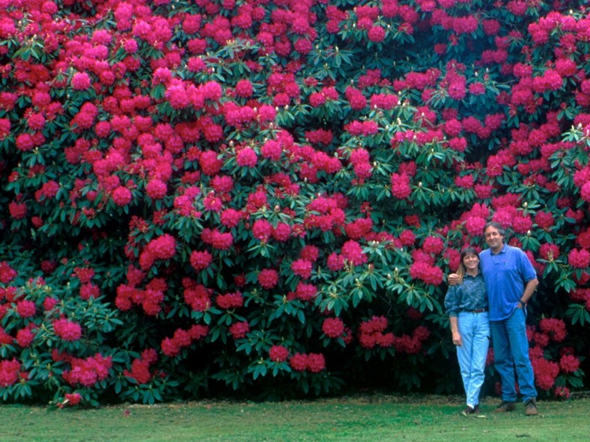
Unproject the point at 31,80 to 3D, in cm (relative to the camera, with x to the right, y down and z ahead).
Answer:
(-230, -125, 1000)

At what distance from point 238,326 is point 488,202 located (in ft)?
7.76

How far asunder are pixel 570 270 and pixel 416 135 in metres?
1.76

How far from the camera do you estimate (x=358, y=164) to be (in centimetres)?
914

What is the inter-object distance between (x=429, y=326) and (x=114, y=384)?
275cm

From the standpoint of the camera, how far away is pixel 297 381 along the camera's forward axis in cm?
972

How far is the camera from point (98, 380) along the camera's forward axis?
9.34 m

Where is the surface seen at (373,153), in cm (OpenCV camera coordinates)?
(69, -59, 948)

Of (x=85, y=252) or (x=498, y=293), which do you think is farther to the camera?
(x=85, y=252)

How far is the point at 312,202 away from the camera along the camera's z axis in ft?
29.4

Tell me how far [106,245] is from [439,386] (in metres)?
3.27

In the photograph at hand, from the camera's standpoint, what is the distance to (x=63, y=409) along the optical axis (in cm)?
936

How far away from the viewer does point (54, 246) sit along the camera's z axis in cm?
1065

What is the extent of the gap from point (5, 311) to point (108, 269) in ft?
2.98

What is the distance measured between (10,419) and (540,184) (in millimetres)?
4714

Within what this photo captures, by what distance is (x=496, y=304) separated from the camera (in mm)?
8625

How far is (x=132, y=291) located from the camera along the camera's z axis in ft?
30.7

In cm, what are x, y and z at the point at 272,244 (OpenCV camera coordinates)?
(-17, 19, 885)

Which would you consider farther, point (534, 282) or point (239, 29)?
point (239, 29)

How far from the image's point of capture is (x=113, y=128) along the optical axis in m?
9.53
